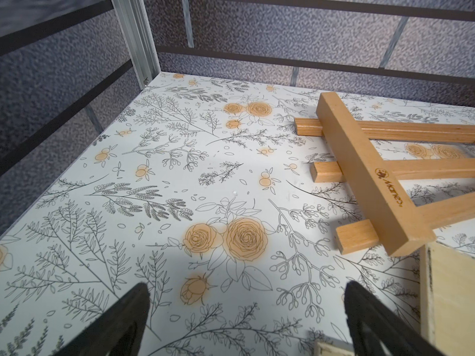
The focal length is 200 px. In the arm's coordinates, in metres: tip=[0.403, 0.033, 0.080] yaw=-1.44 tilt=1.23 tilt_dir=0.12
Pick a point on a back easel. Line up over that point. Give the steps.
Back easel: pixel (369, 173)
Where the gripper would land: (242, 320)
Gap right in the image ≈ 0.108 m
Gap up in the image ≈ 0.092 m
Image right, in the arm's axes = (cos(yaw), sin(yaw)) = (cos(-1.44), sin(-1.44)) = (0.130, -0.991)
Image up, in the arm's axes = (-sin(yaw), cos(yaw)) = (0.991, 0.130)
Move = gap right · image right + gap up · image up = 0.108 · (0.130, -0.991) + 0.092 · (0.991, 0.130) = (0.105, -0.095) m
New position = tip + move = (0.403, 0.033) + (0.105, -0.095) = (0.508, -0.062) m
Distance to move = √(0.105² + (-0.095)²) = 0.142 m
Lined up to begin with (within 0.02 m)? 0.142 ≥ 0.02, so no
